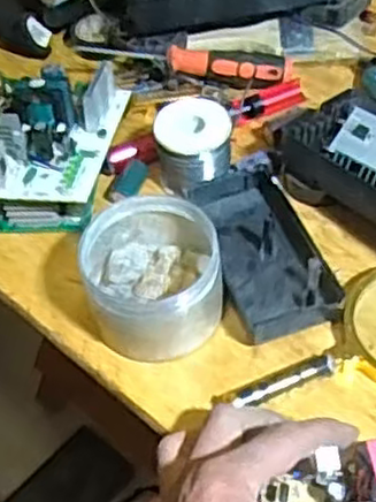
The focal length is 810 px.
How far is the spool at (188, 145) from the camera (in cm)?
56.1
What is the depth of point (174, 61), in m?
0.62
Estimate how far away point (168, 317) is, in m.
0.47
